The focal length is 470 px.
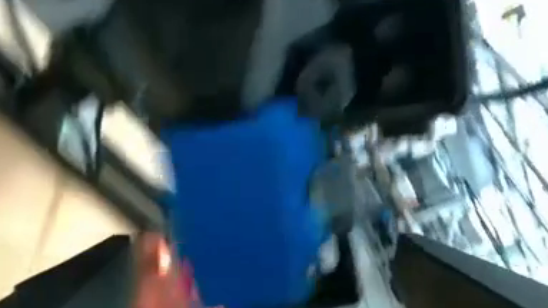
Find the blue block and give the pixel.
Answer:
[239, 218]

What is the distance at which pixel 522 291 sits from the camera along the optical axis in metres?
0.078

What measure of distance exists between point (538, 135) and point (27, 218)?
480.6 centimetres

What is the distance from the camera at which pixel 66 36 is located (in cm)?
41.3

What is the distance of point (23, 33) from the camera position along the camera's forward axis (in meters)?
0.525

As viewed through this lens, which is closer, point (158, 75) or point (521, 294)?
point (521, 294)

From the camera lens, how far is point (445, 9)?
175mm

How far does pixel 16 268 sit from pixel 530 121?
190.89 inches

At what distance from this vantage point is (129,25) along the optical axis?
0.125m

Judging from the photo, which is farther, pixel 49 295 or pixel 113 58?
pixel 113 58

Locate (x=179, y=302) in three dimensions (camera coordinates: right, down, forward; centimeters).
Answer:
(-10.1, 15.8, 47.8)

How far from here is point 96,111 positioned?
0.518 metres

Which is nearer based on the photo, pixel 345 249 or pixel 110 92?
pixel 345 249

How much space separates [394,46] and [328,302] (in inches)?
4.28

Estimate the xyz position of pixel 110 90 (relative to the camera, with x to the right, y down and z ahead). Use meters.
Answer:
(-0.159, -0.061, 0.435)

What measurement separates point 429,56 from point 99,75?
32.9 cm

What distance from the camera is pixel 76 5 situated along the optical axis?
95.25 inches

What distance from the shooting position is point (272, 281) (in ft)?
0.319
